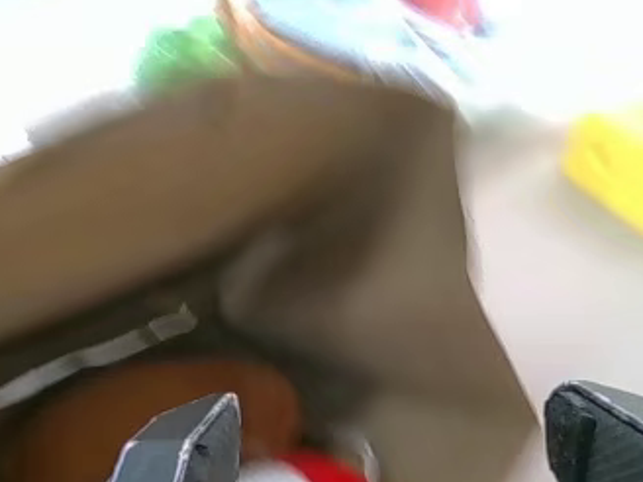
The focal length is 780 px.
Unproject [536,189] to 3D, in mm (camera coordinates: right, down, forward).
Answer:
(136, -32, 495)

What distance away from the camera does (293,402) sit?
27.3 cm

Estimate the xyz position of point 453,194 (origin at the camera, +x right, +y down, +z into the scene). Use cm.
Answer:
(3.8, -1.3, 22.8)

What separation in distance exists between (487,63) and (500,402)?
0.325m

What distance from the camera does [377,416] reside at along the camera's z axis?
0.883 feet

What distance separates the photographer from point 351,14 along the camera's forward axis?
1.645ft

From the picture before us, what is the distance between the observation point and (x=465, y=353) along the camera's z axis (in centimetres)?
24.5

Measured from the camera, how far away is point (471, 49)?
0.516 metres

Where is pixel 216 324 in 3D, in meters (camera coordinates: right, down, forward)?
(-0.041, 0.033, 0.305)

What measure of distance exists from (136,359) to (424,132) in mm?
132

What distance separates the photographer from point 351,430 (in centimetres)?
27.1

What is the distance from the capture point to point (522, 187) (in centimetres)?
49.5

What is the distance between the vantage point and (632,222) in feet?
1.566

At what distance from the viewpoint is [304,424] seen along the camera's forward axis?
276mm

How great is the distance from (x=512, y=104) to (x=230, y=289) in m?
0.328
